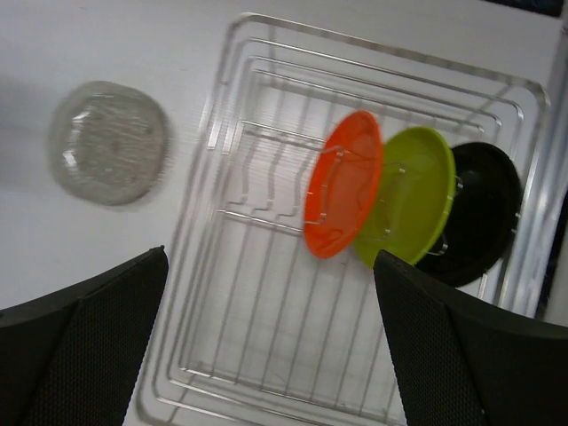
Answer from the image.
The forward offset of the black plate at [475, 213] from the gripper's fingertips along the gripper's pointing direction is 4.9 inches.
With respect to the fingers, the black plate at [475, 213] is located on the right.
